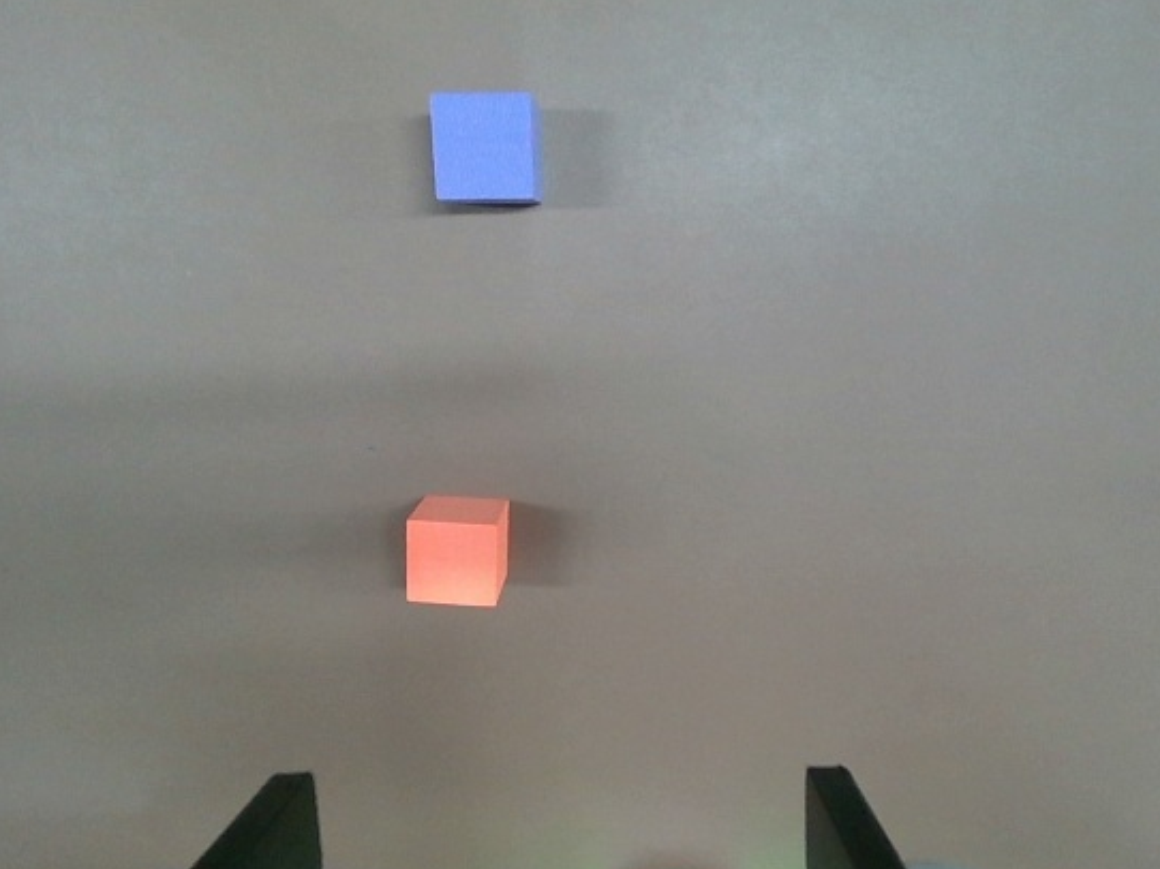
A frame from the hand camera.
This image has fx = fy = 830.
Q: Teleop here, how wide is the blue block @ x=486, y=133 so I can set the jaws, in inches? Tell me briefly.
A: Width-wise, the blue block @ x=486, y=133 comes in at 2.5 inches.
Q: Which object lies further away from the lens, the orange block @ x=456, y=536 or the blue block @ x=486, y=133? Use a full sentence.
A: As for the orange block @ x=456, y=536 and the blue block @ x=486, y=133, the farther away is the orange block.
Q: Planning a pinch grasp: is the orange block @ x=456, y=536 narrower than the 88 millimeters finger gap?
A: Yes
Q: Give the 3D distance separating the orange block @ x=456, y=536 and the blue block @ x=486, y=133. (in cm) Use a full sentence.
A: As the crow flies, the orange block @ x=456, y=536 to the blue block @ x=486, y=133 is 25.5 centimeters.
